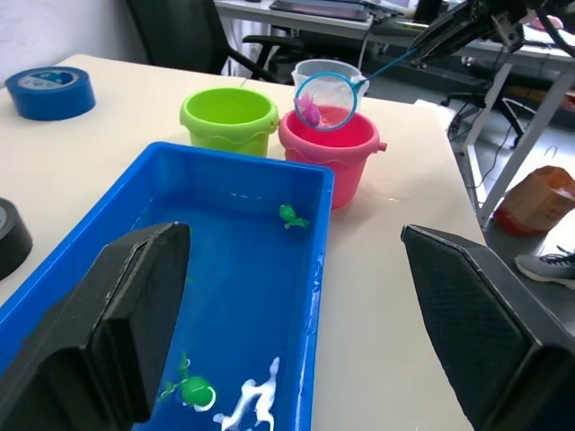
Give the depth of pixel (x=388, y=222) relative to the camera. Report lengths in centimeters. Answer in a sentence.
Pixel (x=388, y=222) is at a depth of 43.3 cm.
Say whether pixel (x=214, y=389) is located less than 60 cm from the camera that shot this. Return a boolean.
true
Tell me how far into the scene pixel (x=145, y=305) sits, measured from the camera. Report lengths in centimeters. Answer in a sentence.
From where the picture was taken, pixel (x=145, y=305) is about 6.3 cm away.
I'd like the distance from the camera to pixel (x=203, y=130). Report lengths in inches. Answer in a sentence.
The camera sees pixel (x=203, y=130) at a depth of 16.0 in.
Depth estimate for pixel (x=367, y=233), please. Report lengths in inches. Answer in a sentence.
The camera sees pixel (x=367, y=233) at a depth of 16.3 in.
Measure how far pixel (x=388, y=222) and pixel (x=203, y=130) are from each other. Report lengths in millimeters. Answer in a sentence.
The straight-line distance between pixel (x=388, y=222) and pixel (x=203, y=130) is 246 mm.
